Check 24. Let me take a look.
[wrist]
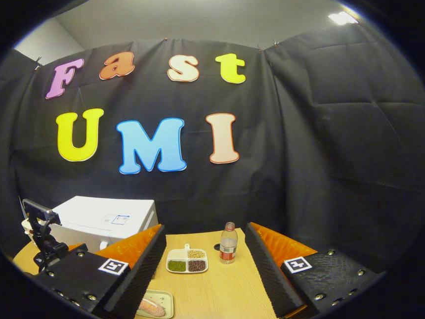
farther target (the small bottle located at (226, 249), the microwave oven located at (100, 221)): small bottle
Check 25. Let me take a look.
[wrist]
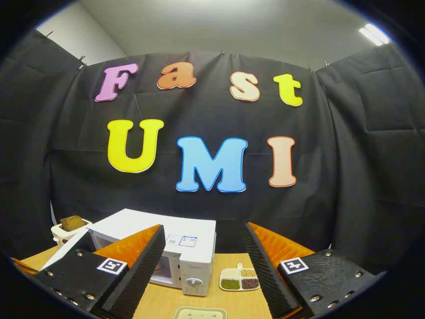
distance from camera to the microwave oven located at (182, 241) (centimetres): 40.0
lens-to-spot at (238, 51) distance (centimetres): 171.1
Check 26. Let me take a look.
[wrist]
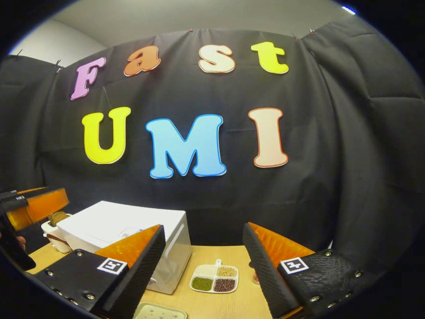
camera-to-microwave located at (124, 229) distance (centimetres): 36.8
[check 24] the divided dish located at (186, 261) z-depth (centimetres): 48.2
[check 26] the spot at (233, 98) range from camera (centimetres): 66.7
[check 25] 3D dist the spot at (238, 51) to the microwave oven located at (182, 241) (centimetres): 242.7
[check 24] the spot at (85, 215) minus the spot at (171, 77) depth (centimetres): -37.8
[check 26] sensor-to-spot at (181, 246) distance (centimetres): 45.0
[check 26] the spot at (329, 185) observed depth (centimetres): 60.5
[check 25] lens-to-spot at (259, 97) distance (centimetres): 82.4
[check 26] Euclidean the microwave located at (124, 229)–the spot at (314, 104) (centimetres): 97.5
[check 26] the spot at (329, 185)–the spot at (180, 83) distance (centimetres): 90.6
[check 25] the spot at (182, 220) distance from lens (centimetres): 57.2
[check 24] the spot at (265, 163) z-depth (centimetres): 86.5
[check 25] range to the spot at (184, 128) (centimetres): 77.6
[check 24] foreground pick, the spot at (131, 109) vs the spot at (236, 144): spot at (131, 109)
